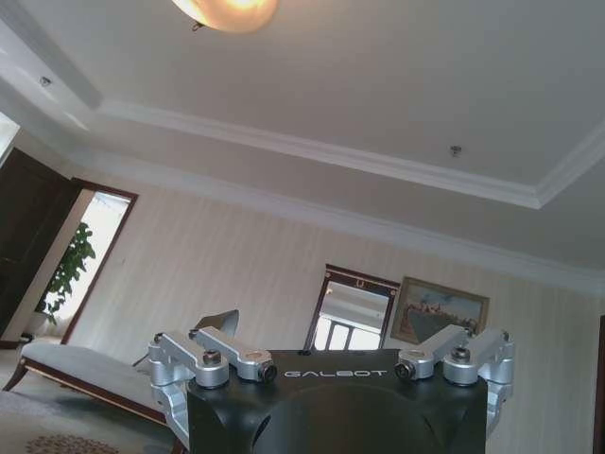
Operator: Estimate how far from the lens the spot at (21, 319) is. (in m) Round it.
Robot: ~4.2 meters
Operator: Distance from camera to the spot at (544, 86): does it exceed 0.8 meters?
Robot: yes
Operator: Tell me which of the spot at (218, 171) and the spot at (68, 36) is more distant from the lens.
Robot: the spot at (218, 171)
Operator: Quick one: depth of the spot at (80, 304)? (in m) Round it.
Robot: ~3.9 meters
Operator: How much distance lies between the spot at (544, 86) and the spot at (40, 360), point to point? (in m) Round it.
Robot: ~4.0 meters
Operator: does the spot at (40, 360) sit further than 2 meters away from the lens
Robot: yes
